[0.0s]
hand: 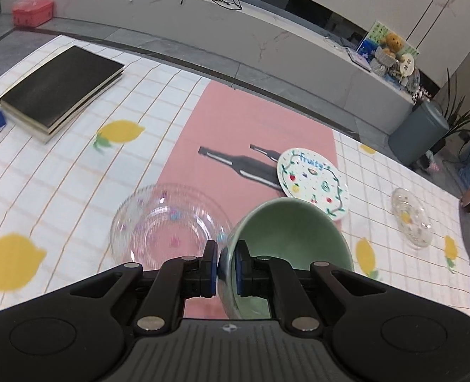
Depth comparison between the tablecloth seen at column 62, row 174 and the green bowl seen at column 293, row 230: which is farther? tablecloth
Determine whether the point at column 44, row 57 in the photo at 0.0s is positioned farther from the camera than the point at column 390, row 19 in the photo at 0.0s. No.
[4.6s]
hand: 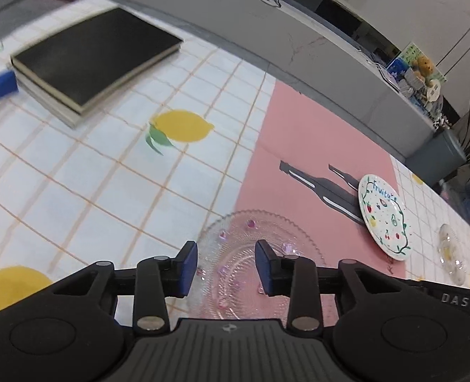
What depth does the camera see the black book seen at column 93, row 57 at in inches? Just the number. 9.7
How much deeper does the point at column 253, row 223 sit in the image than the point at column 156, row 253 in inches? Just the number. 2.2
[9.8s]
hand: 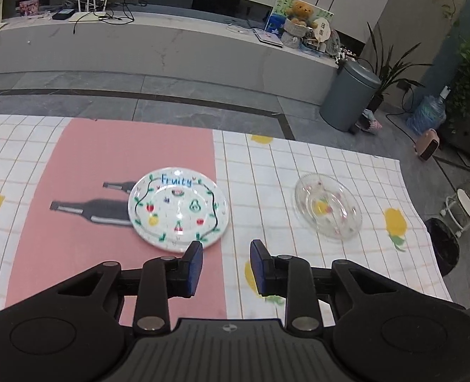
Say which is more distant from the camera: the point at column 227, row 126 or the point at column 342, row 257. point at column 227, row 126
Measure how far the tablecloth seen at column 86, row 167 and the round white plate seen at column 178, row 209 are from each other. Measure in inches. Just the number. 6.7
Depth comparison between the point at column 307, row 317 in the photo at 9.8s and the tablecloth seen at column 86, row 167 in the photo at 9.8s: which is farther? tablecloth seen at column 86, row 167 in the photo at 9.8s
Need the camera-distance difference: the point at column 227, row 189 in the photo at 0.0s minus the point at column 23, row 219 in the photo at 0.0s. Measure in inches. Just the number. 5.0
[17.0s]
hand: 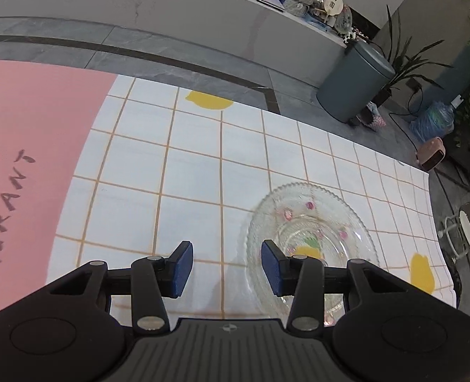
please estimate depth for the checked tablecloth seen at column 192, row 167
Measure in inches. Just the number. 8.6
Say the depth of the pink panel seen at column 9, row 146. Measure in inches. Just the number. 6.0
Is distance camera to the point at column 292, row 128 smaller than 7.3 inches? No.
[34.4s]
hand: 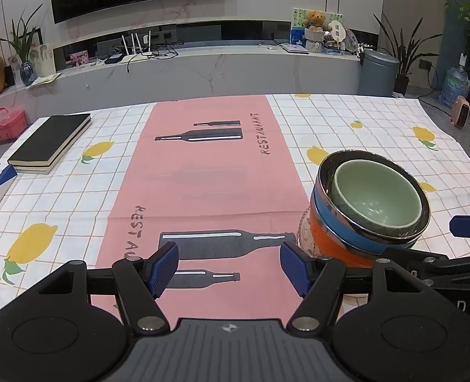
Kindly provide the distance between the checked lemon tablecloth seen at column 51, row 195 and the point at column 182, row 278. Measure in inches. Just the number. 11.6
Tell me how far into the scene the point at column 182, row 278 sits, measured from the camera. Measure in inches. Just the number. 11.3
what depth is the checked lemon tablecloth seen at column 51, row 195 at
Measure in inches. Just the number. 15.1
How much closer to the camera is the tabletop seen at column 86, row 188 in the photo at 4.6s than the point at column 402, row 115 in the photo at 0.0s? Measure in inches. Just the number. 47.2
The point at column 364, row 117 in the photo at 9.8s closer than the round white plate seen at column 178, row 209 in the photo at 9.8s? No.
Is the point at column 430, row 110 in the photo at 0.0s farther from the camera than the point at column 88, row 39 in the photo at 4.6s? Yes.
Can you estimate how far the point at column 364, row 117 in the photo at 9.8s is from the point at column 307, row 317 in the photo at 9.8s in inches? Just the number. 68.8
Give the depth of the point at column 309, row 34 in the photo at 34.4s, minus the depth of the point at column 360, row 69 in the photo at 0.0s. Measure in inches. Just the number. 8.7
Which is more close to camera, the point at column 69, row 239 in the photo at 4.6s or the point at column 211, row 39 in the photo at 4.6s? point at column 69, row 239 in the photo at 4.6s
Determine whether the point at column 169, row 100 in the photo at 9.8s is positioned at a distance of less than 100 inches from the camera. Yes.
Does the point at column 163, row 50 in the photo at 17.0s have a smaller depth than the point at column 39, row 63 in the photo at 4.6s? No.
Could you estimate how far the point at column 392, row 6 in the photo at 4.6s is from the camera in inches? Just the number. 40.0
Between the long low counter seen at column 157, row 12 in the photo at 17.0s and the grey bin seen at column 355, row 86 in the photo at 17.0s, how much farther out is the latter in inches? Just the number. 6.3
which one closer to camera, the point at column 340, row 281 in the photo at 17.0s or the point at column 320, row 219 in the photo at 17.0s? point at column 340, row 281 in the photo at 17.0s
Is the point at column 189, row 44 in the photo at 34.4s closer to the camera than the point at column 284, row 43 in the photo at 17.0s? No.
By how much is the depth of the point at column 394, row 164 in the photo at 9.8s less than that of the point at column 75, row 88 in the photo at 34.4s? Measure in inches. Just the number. 30.9
